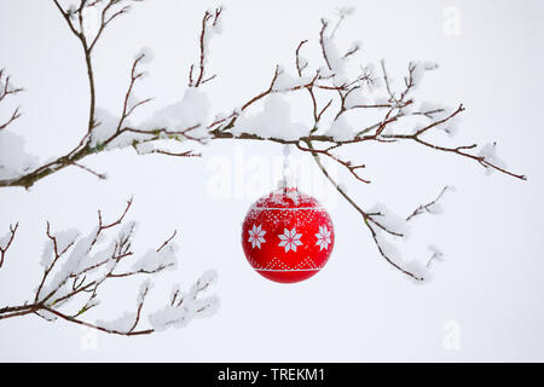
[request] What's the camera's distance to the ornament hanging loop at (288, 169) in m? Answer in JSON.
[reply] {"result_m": 0.781}
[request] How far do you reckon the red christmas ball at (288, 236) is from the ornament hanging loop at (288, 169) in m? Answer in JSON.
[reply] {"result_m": 0.069}
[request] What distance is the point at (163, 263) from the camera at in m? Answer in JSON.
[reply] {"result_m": 0.706}
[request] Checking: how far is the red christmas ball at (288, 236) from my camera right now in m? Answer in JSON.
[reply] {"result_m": 0.744}
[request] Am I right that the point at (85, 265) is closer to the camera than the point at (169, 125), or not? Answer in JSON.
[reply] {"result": false}
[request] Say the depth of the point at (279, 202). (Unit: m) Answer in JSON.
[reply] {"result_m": 0.757}
